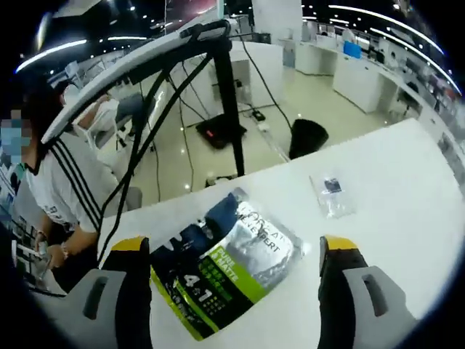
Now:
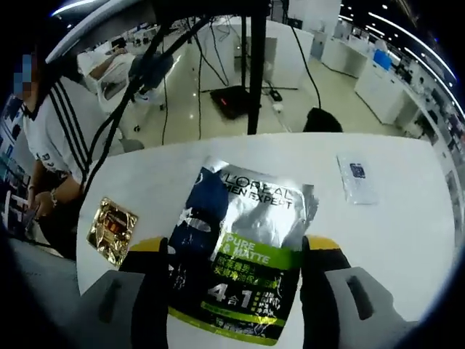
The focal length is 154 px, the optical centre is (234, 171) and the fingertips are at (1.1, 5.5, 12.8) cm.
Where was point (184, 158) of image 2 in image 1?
[179, 212]
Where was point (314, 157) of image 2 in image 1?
[288, 187]
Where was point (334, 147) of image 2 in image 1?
[307, 170]
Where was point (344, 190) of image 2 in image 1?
[320, 208]
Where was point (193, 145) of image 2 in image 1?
[185, 198]
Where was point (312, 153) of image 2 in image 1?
[287, 183]
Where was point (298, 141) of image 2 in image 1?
[273, 176]
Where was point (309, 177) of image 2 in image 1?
[285, 206]
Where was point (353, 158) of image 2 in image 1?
[327, 174]
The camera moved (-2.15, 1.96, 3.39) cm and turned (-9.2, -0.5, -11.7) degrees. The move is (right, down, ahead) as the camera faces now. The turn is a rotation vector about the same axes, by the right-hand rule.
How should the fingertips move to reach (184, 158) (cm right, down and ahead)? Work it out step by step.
In image 1: (179, 212)
Lens distortion: too large to triangulate
Depth ≈ 15.5 cm
Right of the camera ≈ -5.2 cm
Down from the camera ≈ -1.3 cm
Offset = (right, down, depth) − fingertips = (-5.2, -1.3, 15.5) − (1.1, 5.5, 12.8) = (-6.3, -6.8, 2.7) cm
Between the fingers? no
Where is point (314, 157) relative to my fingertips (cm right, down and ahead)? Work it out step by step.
In image 1: (288, 187)
Lens distortion: too large to triangulate
Depth ≈ 15.7 cm
Right of the camera ≈ 9.1 cm
Down from the camera ≈ -1.6 cm
Offset = (right, down, depth) − fingertips = (9.1, -1.6, 15.7) − (1.1, 5.5, 12.8) = (8.0, -7.1, 2.9) cm
Between the fingers? no
